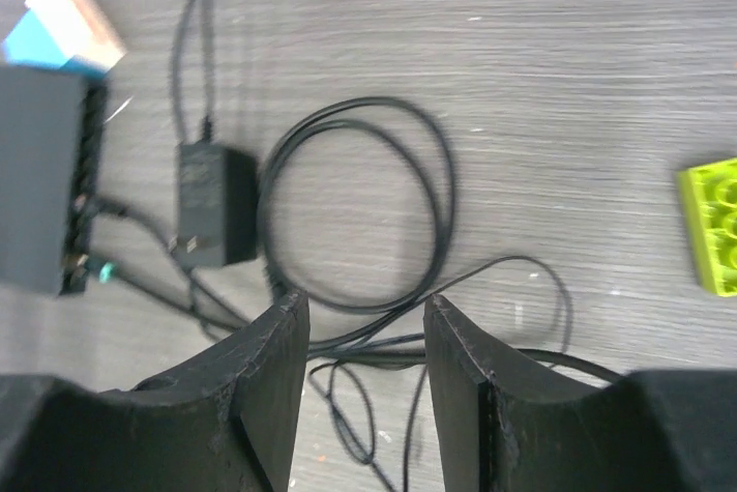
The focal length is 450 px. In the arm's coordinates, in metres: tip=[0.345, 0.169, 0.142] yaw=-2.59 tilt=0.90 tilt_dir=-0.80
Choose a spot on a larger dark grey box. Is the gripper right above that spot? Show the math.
Larger dark grey box: at (36, 108)
Where the gripper would land: (424, 278)
Gap right in the picture ≈ -0.268 m
Gap up in the picture ≈ 0.117 m
Picture right, in the arm's axes = (cos(yaw), sin(yaw)) = (cos(-2.59), sin(-2.59)) = (-0.852, -0.524)
Picture up, in the arm's axes = (-sin(yaw), cos(yaw)) = (0.524, -0.852)
Move = gap right × picture right + gap up × picture up = -0.268 × (-0.852, -0.524) + 0.117 × (0.524, -0.852) = (0.290, 0.041) m
Goal = tip + move = (0.345, 0.169) + (0.290, 0.041) = (0.635, 0.210) m
Length of the move = √(0.290² + 0.041²) = 0.293 m
Lined up (within 0.02 m)? 0.293 ≥ 0.02, so no
